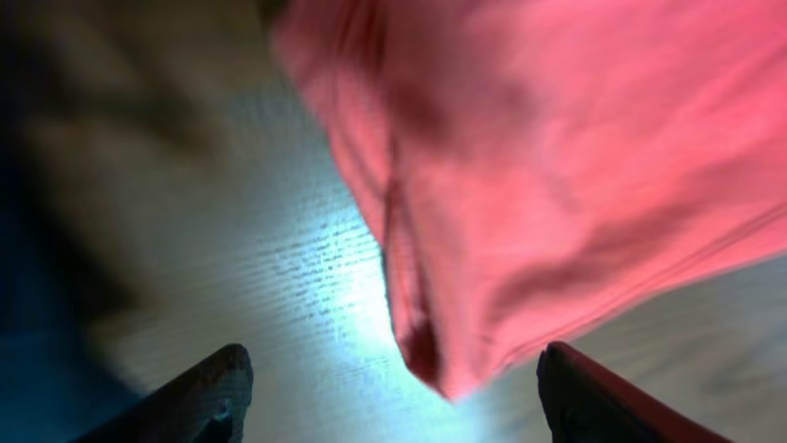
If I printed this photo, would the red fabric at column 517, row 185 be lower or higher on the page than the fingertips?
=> higher
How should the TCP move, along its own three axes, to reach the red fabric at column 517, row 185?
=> 45 mm to the right, 20 mm up and 68 mm forward
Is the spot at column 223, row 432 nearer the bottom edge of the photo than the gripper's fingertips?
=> yes
